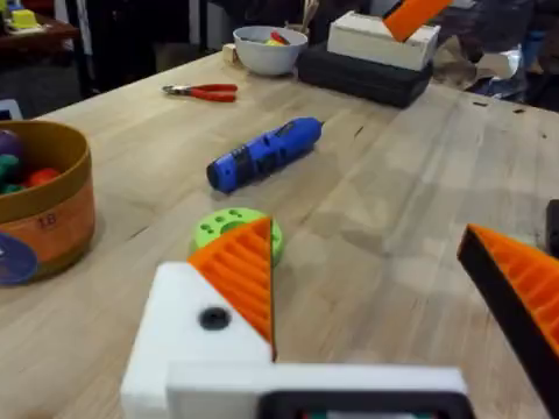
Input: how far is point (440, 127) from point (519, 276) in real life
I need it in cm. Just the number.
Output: 60.9
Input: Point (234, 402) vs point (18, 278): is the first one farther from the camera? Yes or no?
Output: No
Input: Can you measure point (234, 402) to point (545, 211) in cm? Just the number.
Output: 56.3
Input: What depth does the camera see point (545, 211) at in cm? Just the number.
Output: 54.5
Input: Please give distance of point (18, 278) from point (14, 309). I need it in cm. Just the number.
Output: 2.7
